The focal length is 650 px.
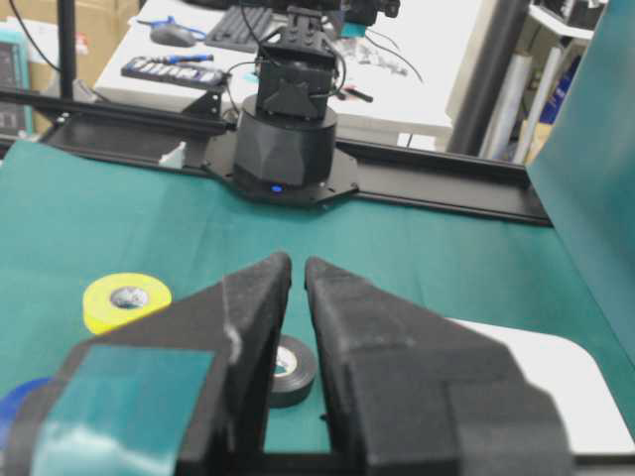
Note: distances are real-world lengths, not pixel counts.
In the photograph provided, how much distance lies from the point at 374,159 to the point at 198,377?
0.965 m

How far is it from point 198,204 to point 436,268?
11.41 inches

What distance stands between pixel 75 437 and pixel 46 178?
745 millimetres

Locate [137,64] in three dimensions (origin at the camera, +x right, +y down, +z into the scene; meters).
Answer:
(-0.367, -0.381, 1.343)

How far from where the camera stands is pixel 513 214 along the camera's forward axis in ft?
3.016

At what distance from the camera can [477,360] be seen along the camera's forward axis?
0.085 meters

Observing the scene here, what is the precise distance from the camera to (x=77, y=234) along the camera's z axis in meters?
0.672

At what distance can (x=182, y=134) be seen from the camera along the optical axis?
967 millimetres

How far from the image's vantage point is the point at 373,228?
0.801m

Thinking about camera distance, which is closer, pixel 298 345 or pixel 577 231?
pixel 298 345

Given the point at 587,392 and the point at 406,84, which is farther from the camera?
the point at 406,84

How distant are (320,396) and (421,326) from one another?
0.447m

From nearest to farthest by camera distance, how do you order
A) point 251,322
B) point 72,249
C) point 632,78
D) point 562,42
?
point 251,322 → point 72,249 → point 632,78 → point 562,42

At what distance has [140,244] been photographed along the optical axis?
2.216 ft

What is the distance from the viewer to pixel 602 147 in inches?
32.58

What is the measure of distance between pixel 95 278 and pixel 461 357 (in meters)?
0.576

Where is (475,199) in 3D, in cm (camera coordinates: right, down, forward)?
(23.9, -7.0, 95.1)

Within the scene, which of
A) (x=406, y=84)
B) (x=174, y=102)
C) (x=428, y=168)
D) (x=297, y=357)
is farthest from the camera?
(x=406, y=84)

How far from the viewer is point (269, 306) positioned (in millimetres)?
124

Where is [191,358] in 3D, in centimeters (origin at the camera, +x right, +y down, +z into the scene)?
(-1.6, 1.5, 8.5)

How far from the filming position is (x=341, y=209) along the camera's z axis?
82.8 cm

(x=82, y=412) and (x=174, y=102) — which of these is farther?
(x=174, y=102)

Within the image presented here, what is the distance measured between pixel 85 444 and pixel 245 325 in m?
0.030
